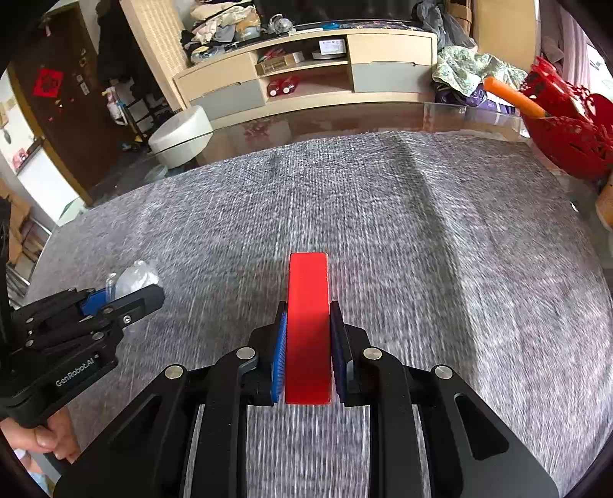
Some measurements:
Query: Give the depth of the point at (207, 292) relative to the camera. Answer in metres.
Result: 0.16 m
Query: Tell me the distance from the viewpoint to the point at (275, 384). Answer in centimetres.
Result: 7 cm
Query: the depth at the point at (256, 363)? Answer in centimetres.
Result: 8 cm
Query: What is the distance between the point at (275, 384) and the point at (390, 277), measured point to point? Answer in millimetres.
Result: 99 mm
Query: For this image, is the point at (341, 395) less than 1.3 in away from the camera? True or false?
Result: False
